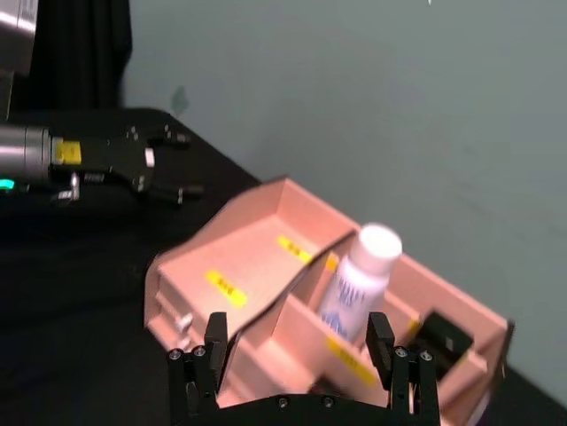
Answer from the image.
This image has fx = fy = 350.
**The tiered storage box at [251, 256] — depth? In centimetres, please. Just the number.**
37.6

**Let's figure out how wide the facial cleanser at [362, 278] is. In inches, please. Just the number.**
1.6

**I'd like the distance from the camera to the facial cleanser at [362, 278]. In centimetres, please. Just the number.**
26.8

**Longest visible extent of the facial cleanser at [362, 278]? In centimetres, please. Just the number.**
9.9

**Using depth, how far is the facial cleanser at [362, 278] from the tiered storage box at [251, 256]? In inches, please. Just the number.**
5.7

